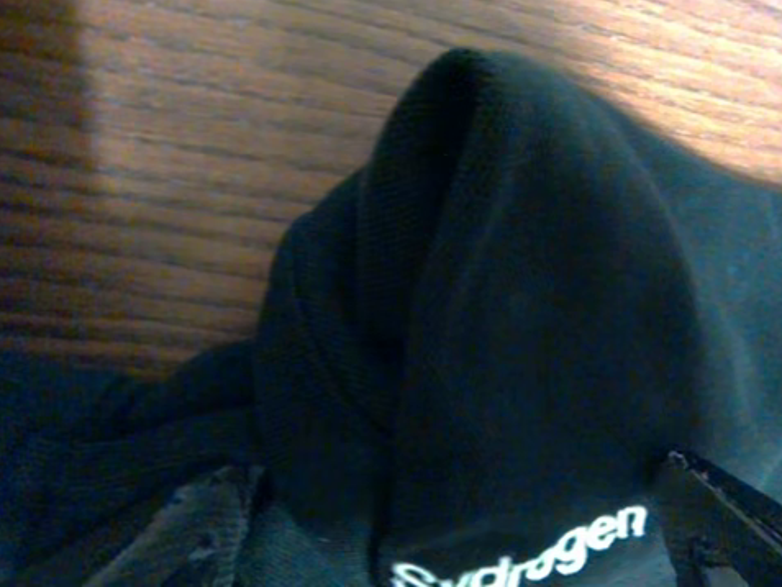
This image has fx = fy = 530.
Relative to my fingers, the fabric located at (x=559, y=307) is on my right.
